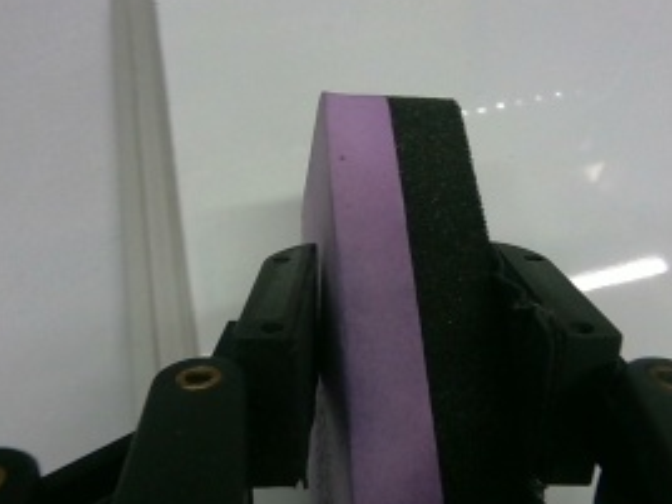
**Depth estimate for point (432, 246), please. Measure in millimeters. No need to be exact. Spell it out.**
Eighty-nine millimetres.

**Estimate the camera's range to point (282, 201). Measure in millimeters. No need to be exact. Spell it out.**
One hundred seventy-one millimetres.

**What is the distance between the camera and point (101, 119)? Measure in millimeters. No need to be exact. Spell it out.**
Two hundred one millimetres.

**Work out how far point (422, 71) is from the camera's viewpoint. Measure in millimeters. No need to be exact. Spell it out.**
One hundred ninety-six millimetres.

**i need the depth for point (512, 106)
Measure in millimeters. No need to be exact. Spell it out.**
One hundred eighty-four millimetres.

